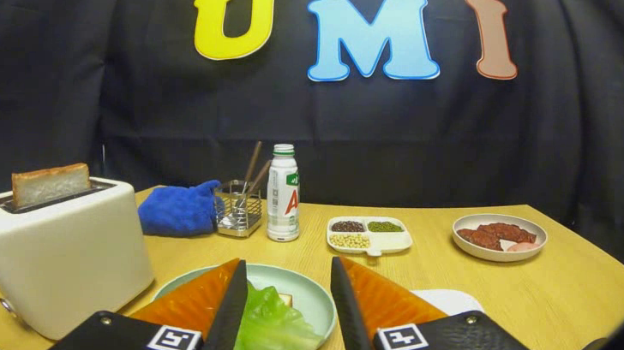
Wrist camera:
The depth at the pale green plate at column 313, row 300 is 32.7 cm.
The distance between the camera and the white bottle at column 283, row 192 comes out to 50.6 cm.
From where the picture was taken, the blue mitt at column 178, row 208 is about 53.1 cm away.
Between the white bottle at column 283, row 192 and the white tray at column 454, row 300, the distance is 35.4 cm.
